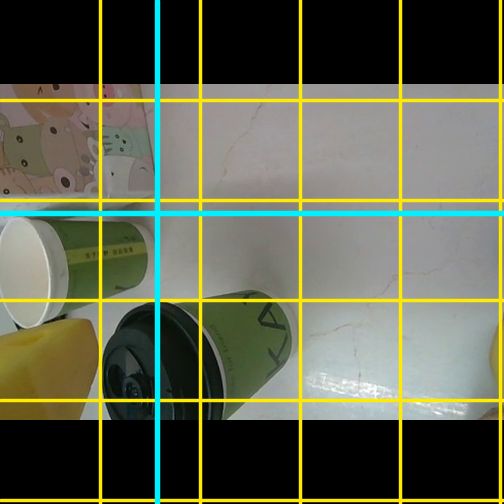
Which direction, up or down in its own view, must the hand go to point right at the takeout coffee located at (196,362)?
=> down
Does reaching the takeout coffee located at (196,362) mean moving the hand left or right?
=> left
